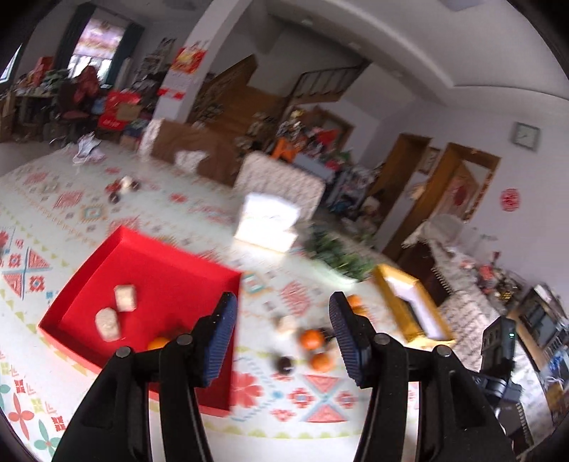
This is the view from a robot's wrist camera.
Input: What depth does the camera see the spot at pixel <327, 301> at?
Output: about 45.7 cm
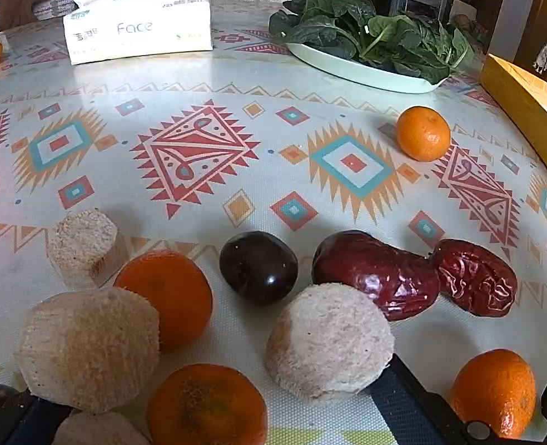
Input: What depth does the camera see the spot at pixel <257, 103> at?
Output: about 22.9 cm
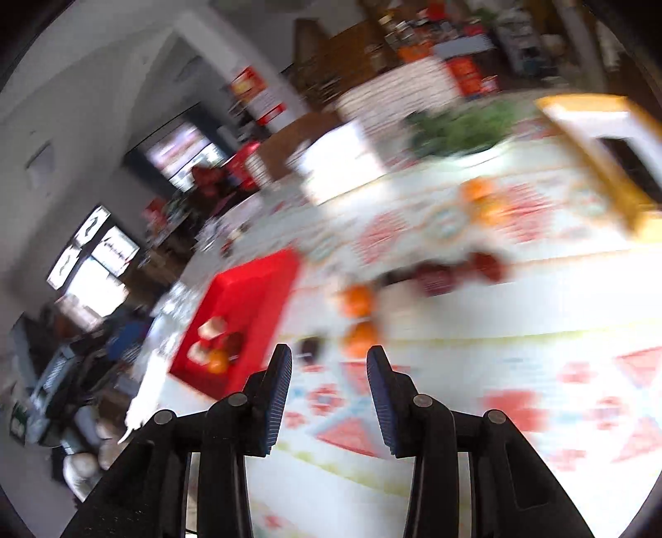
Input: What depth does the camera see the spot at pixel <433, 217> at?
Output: about 28.0 cm
